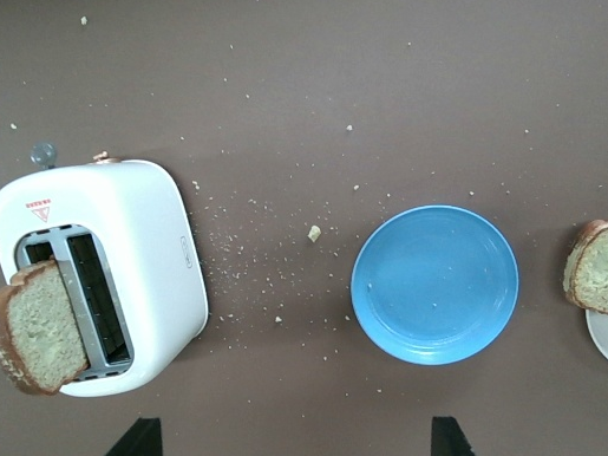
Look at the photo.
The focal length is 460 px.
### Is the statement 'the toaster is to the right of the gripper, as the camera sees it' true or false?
False.

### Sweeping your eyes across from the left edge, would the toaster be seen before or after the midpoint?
Before.

